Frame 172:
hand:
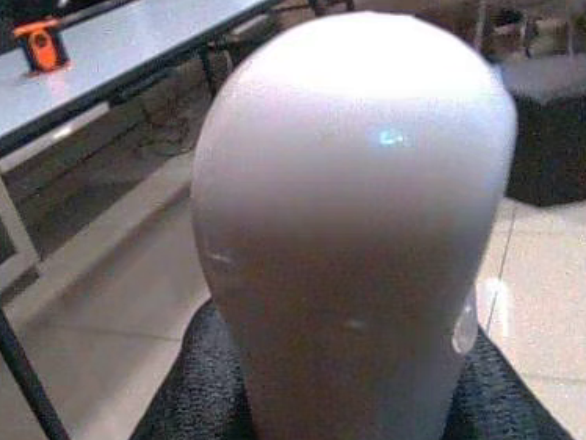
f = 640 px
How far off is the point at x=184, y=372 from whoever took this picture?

6.7 centimeters.

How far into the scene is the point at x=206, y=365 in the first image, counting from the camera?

6.5 centimeters.

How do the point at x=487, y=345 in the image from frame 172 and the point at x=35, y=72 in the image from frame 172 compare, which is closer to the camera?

The point at x=487, y=345 in the image from frame 172.

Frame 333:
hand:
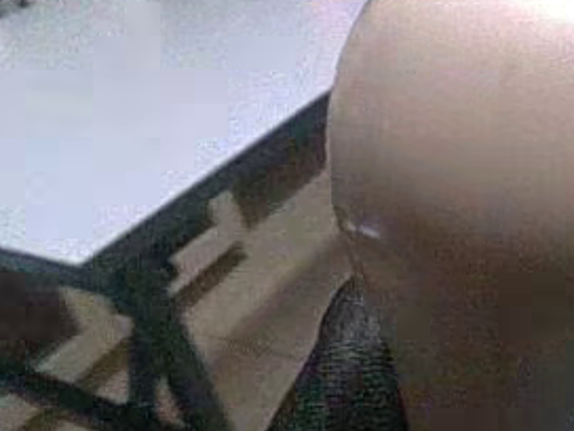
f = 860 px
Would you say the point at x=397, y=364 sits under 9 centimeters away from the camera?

Yes.

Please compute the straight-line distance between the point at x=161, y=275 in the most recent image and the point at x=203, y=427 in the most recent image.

12.1 centimeters.

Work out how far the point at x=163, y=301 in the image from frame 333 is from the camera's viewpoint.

53.7 centimeters.

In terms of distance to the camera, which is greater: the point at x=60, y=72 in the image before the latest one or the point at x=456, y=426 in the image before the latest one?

The point at x=60, y=72 in the image before the latest one.

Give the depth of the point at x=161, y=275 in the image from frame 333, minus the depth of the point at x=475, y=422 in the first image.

46.5 centimeters.

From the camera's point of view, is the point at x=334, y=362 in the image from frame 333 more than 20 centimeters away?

No.

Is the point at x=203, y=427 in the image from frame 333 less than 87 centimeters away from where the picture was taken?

Yes.

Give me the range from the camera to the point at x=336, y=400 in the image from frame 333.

6.6 centimeters.

